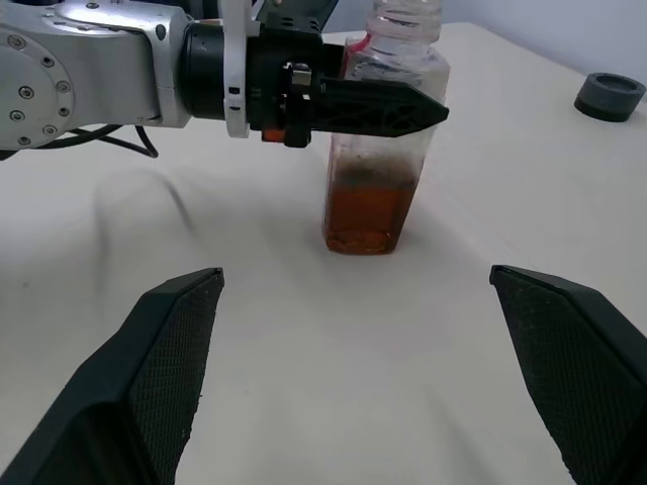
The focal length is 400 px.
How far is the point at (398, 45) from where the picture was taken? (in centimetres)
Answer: 20.5 centimetres
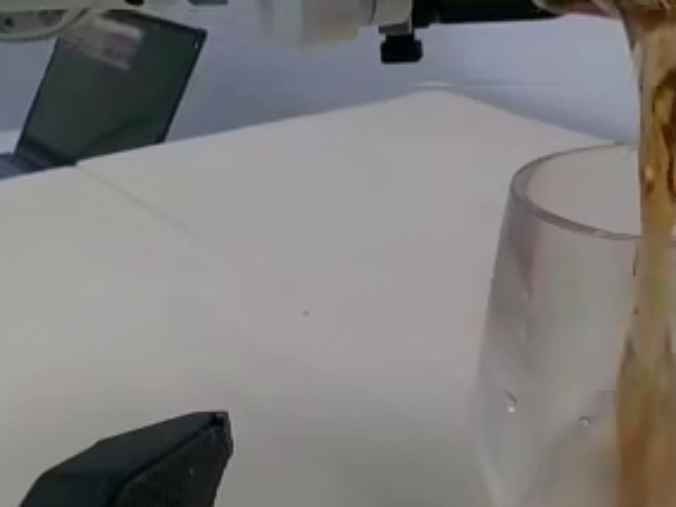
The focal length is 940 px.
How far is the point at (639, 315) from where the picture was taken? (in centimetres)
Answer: 16.8 centimetres
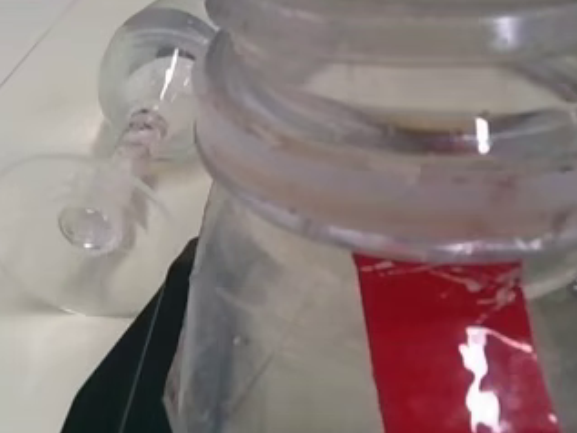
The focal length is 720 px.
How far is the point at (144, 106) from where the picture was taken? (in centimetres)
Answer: 31.4 centimetres
